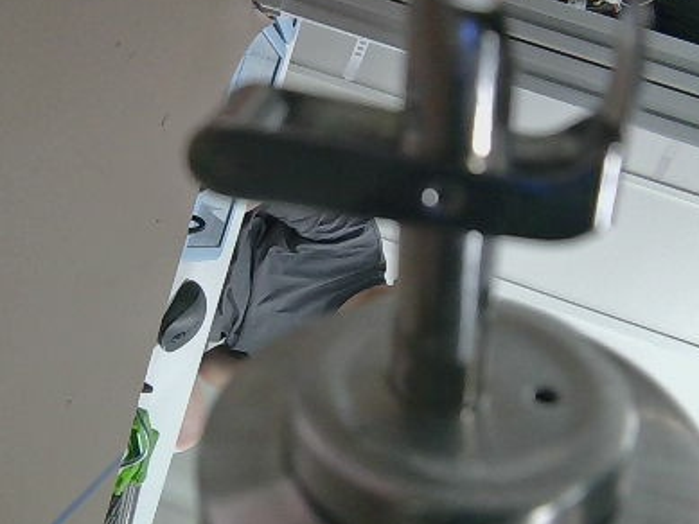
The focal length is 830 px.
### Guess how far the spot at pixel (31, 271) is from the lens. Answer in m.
approximately 0.39 m

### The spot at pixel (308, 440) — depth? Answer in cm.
approximately 13 cm

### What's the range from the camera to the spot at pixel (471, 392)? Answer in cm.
approximately 14 cm

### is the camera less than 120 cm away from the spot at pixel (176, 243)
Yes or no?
yes

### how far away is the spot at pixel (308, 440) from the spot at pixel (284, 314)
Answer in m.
approximately 1.64 m

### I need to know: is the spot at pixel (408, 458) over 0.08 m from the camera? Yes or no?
yes

